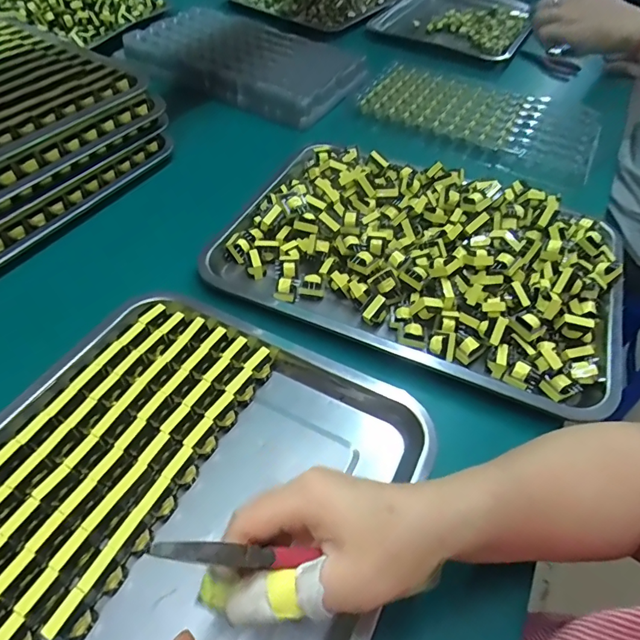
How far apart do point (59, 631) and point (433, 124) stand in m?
0.672

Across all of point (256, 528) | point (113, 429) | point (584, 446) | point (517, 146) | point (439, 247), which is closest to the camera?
point (256, 528)

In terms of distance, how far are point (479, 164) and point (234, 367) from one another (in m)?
0.463

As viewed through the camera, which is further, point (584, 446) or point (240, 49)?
point (240, 49)

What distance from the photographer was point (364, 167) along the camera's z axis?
534 mm

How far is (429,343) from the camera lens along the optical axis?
398 mm

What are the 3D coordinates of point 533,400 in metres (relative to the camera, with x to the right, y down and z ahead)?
(0.168, 0.063, 0.362)

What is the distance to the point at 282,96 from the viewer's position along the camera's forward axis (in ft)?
2.134

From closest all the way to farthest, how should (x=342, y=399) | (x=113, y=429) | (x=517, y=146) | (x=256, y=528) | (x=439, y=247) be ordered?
1. (x=256, y=528)
2. (x=113, y=429)
3. (x=342, y=399)
4. (x=439, y=247)
5. (x=517, y=146)

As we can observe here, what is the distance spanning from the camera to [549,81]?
2.771ft

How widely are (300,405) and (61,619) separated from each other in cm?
19.9

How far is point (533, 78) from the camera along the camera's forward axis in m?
0.854

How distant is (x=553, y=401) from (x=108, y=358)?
0.358 meters

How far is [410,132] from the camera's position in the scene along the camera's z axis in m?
0.657

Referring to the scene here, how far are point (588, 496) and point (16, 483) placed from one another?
36.1 cm

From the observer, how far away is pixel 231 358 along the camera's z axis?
1.212 feet

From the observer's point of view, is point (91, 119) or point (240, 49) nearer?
point (91, 119)

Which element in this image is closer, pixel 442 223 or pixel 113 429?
pixel 113 429

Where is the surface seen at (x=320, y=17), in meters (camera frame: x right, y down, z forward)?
(0.001, -0.593, 0.899)

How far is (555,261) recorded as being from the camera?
438 millimetres

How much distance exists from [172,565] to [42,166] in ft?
1.303

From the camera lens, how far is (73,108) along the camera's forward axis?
476 millimetres

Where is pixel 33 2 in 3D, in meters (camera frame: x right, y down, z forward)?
(-0.469, -0.520, 0.750)
